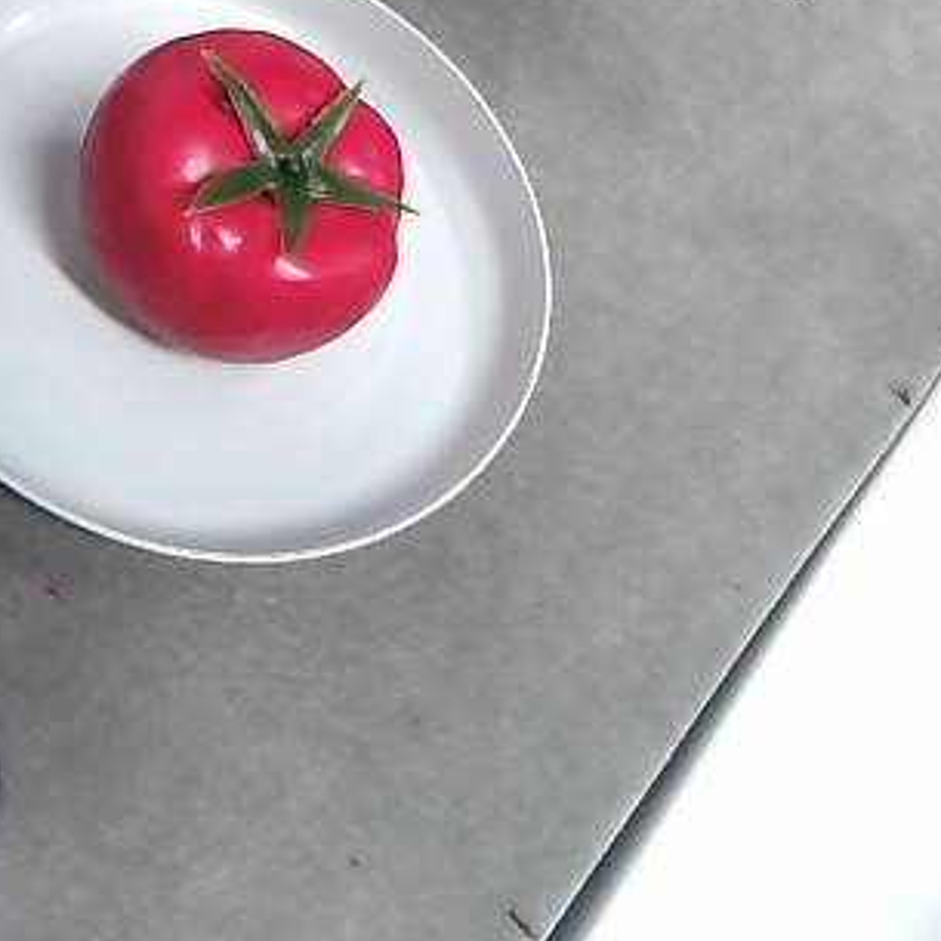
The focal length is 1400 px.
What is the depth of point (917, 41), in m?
0.547
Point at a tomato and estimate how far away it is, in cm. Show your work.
Pixel: (239, 183)
Edge pixels: (243, 32), (243, 359)
Apparent size = 359 - 32 = 327 px
Physical size ~ 8.1 cm
Depth = focal length * physical size / apparent size = 1400 * 8.1 / 327 = 34.7 cm
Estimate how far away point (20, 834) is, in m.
0.314
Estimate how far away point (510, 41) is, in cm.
46.2
